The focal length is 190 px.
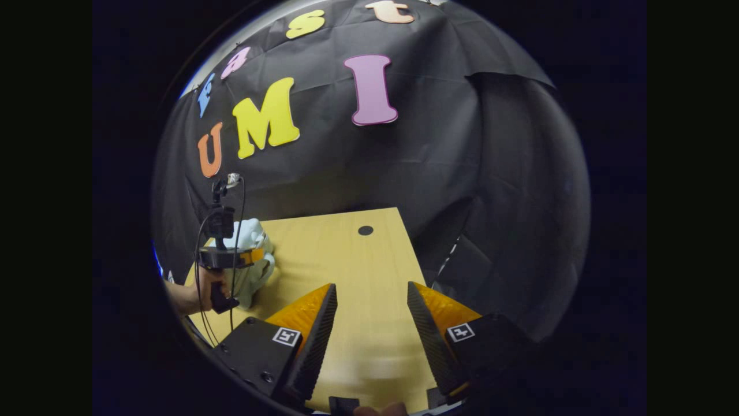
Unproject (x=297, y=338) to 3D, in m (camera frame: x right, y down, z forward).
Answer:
(-0.036, 0.070, 0.063)

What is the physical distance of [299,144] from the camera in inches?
23.71

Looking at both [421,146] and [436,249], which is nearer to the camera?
[421,146]

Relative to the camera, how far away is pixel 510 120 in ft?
1.451

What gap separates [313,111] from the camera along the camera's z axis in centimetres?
53.9

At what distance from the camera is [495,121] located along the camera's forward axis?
0.510 metres

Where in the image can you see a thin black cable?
[238, 231]

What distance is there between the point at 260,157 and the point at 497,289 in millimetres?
1226

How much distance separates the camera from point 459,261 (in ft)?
2.899

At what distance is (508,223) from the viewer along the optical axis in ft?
1.889

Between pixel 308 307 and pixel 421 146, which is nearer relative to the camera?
pixel 308 307

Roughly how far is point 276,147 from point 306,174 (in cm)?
18.4

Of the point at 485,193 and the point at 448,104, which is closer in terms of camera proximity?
the point at 448,104

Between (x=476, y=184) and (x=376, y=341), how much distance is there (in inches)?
29.31

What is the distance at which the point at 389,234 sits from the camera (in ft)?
1.964

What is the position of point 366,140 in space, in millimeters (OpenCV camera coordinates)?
(-17, -280, 595)

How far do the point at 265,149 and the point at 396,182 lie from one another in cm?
54.5

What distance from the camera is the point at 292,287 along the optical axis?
0.419 metres
